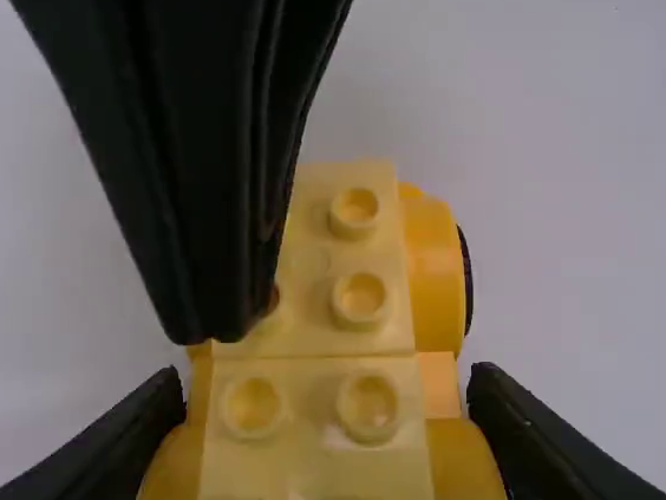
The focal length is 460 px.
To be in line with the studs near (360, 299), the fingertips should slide 0.2 inches right.
